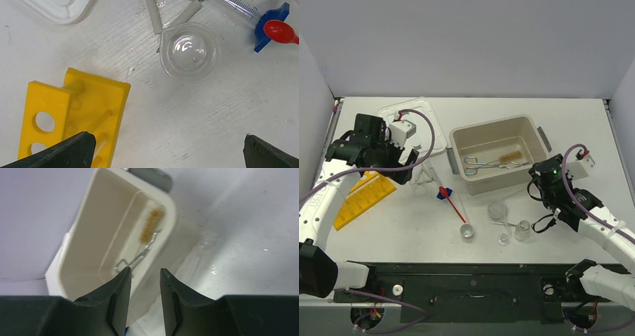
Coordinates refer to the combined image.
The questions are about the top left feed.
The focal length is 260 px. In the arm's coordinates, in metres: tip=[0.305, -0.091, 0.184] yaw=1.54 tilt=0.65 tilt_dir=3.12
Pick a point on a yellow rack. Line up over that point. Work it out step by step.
Yellow rack: pixel (99, 101)
Where the gripper would land: (175, 90)
Gap right in the image: about -0.093 m
Gap up in the image: about -0.012 m
Image right, in the arm's axes = (cos(yaw), sin(yaw)) = (cos(1.54), sin(1.54)) = (0.031, 1.000)
Image up, in the arm's axes = (-sin(yaw), cos(yaw)) = (-1.000, 0.031)
Move = gap right * image right + gap up * image up = -0.093 * (0.031, 1.000) + (-0.012) * (-1.000, 0.031) = (0.009, -0.093) m
New position = tip + move = (0.305, -0.091) + (0.009, -0.093) = (0.314, -0.184) m
Length of the move = sqrt(0.009^2 + (-0.093)^2) = 0.093 m
Lined up already (within 0.02 m)? 0.093 >= 0.02, so no
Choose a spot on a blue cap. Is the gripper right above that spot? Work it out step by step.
Blue cap: pixel (263, 38)
Where the gripper would land: (175, 90)
Gap right in the image: about 0.091 m
Gap up in the image: about 0.063 m
Image right, in the arm's axes = (cos(yaw), sin(yaw)) = (cos(1.54), sin(1.54)) = (0.031, 1.000)
Image up, in the arm's axes = (-sin(yaw), cos(yaw)) = (-1.000, 0.031)
Move = gap right * image right + gap up * image up = 0.091 * (0.031, 1.000) + 0.063 * (-1.000, 0.031) = (-0.060, 0.093) m
New position = tip + move = (0.305, -0.091) + (-0.060, 0.093) = (0.245, 0.002) m
Length of the move = sqrt((-0.060)^2 + 0.093^2) = 0.111 m
Lined up (within 0.02 m)? 0.111 >= 0.02, so no
